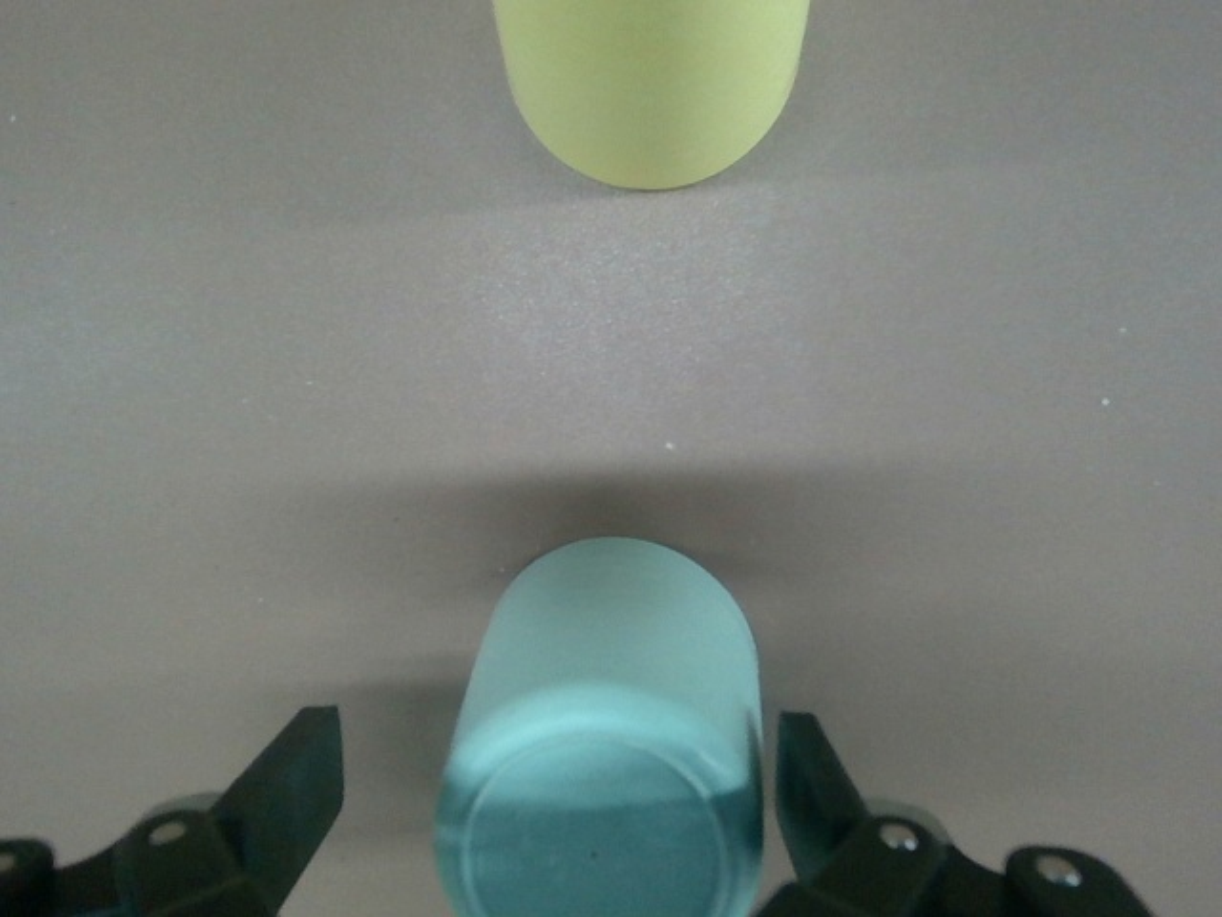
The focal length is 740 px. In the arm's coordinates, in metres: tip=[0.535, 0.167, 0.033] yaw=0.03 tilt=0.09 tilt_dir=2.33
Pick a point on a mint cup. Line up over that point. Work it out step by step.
Mint cup: pixel (600, 788)
Spot straight below the gripper: (567, 730)
Offset right in the image: about 0.010 m
Offset up in the image: about 0.009 m (as if seen from straight overhead; perspective puts the point's pixel below the landing spot)
Image right, in the arm's axes = (cos(yaw), sin(yaw)) = (cos(0.03), sin(0.03)) = (1.000, 0.030)
Image up, in the arm's axes = (-sin(yaw), cos(yaw)) = (-0.030, 1.000)
Move = offset right * image right + offset up * image up = 0.010 * (1.000, 0.030) + 0.009 * (-0.030, 1.000) = (0.010, 0.009) m
New position = tip + move = (0.535, 0.167) + (0.010, 0.009) = (0.545, 0.176) m
Distance to move = sqrt(0.010^2 + 0.009^2) = 0.013 m
Lined up to begin with (within 0.02 m)? 0.013 < 0.02, so yes
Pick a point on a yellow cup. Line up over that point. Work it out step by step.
Yellow cup: pixel (646, 94)
Spot straight below the gripper: (567, 730)
Offset right in the image: about 0.020 m
Offset up in the image: about 0.132 m
Image right, in the arm's axes = (cos(yaw), sin(yaw)) = (cos(0.03), sin(0.03)) = (1.000, 0.030)
Image up, in the arm's axes = (-sin(yaw), cos(yaw)) = (-0.030, 1.000)
Move = offset right * image right + offset up * image up = 0.020 * (1.000, 0.030) + 0.132 * (-0.030, 1.000) = (0.016, 0.133) m
New position = tip + move = (0.535, 0.167) + (0.016, 0.133) = (0.551, 0.300) m
Distance to move = sqrt(0.016^2 + 0.133^2) = 0.134 m
Lined up to begin with (within 0.02 m)? 0.134 >= 0.02, so no
